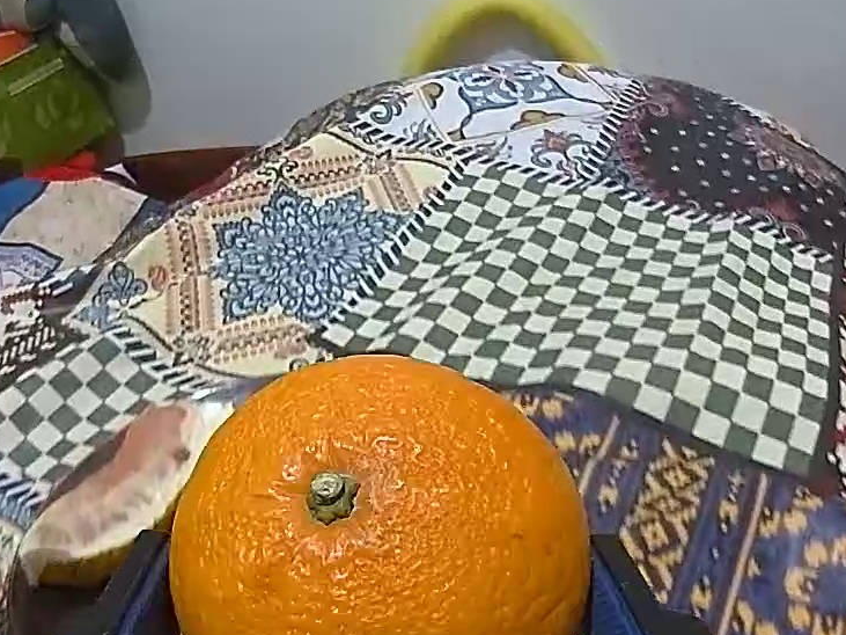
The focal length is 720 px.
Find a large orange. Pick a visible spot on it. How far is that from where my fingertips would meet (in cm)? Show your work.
Where the fingertips would meet: pixel (378, 570), depth ≈ 12.9 cm
Large orange: pixel (377, 556), depth ≈ 8.9 cm
Ahead = object depth - fingertip depth = 8.9 - 12.9 = -4.0 cm
Right of the fingertips ≈ 0.0 cm
Down from the fingertips ≈ -1.3 cm
Distance = √(ahead² + right² + down²) = √((-4.0)² + 0.0² + (-1.3)²) = 4.2 cm
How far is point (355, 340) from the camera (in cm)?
39.2
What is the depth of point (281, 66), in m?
1.48
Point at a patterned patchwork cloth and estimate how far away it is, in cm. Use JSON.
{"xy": [763, 389], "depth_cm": 29.5}
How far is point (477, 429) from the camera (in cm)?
10.2
